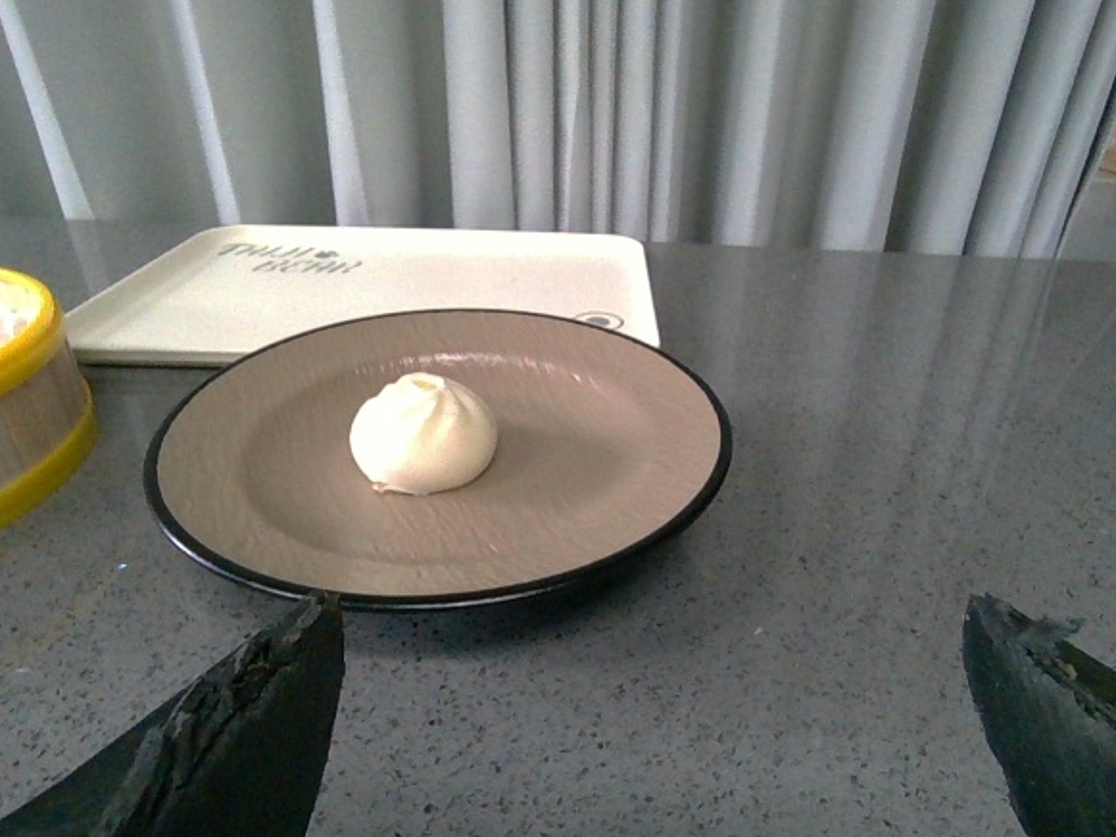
Q1. Does the cream-white bun at pixel 423,436 fit in 10 centimeters of space side to side? Yes or no?
A1. Yes.

Q2. So how far away from us is the yellow-rimmed wooden steamer basket at pixel 8,407 in this picture, in centimeters?
A2. 31 centimeters.

Q3. Roughly how far is the beige plate at pixel 596,415 from the yellow-rimmed wooden steamer basket at pixel 8,407 in the actual scene, in centimeters?
A3. 25 centimeters.

Q4. How much distance separates the camera from the beige plate at pixel 596,415, in centimeters?
A4. 35 centimeters.

Q5. What's the as-the-crow-flies distance from the cream-white bun at pixel 423,436 to the cream tray at pixel 346,283, in centimeters?
A5. 34 centimeters.

